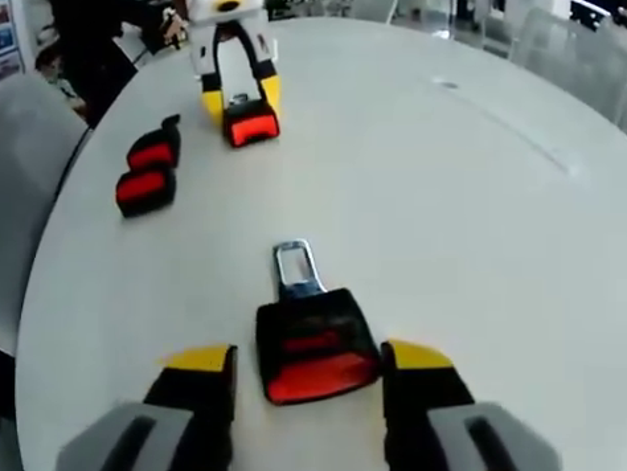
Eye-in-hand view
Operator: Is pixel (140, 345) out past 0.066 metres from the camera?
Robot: Yes
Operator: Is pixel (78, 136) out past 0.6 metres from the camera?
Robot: No
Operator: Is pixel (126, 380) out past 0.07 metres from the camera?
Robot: Yes
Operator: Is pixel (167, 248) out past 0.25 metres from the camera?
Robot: No
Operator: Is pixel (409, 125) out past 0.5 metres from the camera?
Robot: No
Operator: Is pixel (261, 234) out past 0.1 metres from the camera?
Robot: Yes
